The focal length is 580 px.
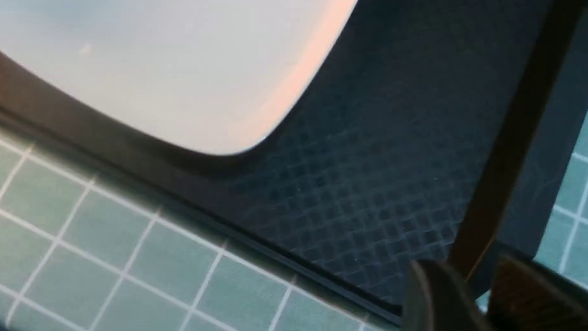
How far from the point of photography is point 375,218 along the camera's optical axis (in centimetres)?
36.6

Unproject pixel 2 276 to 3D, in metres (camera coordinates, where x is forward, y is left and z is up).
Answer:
(0.347, 0.177, -0.067)

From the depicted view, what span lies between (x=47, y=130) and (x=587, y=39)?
35.1 centimetres

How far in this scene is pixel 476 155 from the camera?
1.251 ft

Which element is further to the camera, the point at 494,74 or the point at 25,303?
the point at 494,74

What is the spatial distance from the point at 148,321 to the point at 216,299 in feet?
0.138

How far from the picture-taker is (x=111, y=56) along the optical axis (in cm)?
38.1

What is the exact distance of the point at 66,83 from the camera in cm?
36.8

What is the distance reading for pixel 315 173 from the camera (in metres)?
0.373

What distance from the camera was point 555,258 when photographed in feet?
1.210

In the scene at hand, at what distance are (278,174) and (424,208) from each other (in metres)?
0.094

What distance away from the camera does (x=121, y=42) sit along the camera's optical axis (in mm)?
385

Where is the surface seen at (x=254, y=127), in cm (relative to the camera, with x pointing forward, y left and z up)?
(35.5, 2.4, 2.4)

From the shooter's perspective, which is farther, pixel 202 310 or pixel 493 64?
pixel 493 64

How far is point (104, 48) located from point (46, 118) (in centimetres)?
6.0

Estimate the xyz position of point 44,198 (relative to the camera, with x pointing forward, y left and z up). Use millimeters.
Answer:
(363, 159, -21)

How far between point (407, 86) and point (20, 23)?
262 millimetres

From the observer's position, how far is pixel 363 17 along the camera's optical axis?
0.407 meters

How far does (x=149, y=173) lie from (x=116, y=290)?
0.074 m

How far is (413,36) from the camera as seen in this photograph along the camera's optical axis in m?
0.405
